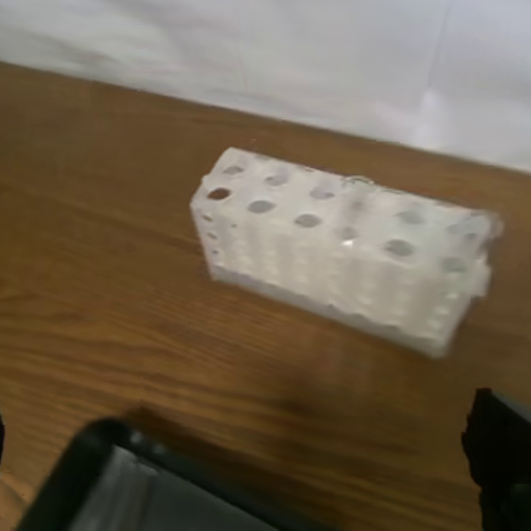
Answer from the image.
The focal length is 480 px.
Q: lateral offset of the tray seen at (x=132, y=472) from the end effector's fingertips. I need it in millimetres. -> 66 millimeters to the left.
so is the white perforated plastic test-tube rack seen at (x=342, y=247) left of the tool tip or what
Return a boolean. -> False
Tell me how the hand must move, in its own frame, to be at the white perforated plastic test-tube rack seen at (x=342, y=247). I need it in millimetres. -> 63 millimeters to the right; 52 millimeters down; 190 millimeters forward.
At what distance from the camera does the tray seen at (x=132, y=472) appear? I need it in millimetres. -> 305 millimeters.
